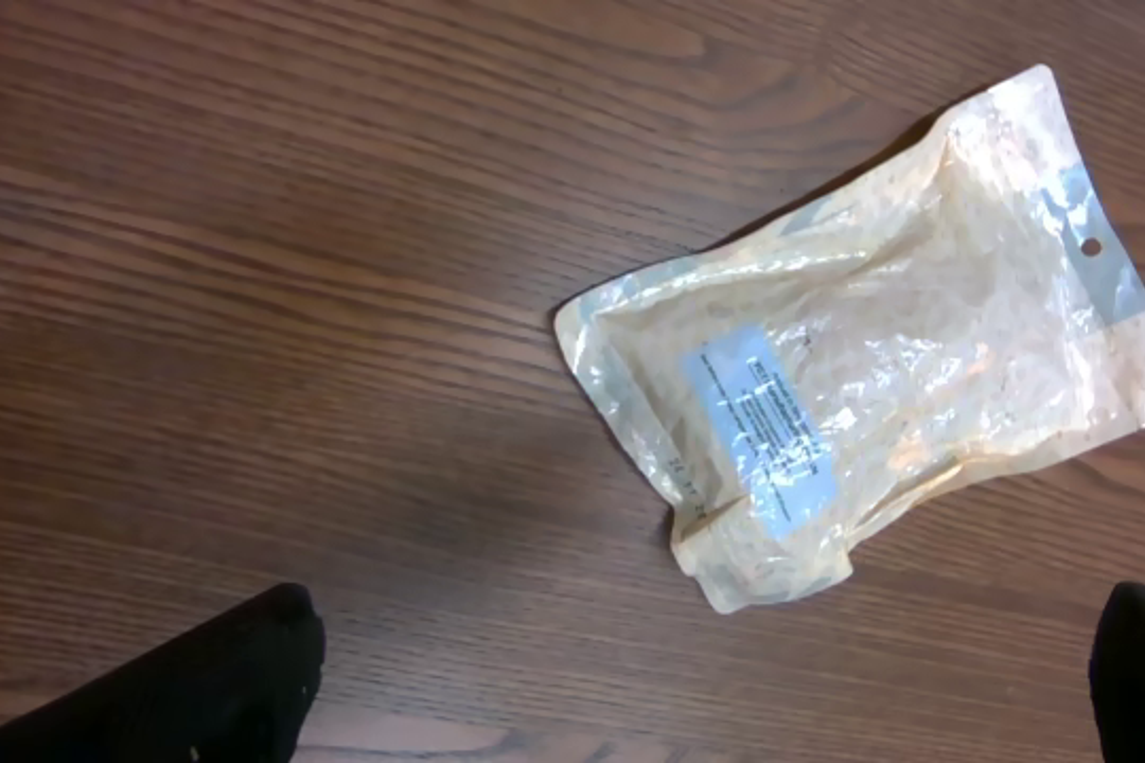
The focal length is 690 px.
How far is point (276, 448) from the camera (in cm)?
24.6
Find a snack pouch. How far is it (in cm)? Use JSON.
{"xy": [853, 363], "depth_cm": 26.0}
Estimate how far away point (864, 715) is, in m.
0.305
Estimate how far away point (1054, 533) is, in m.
0.321
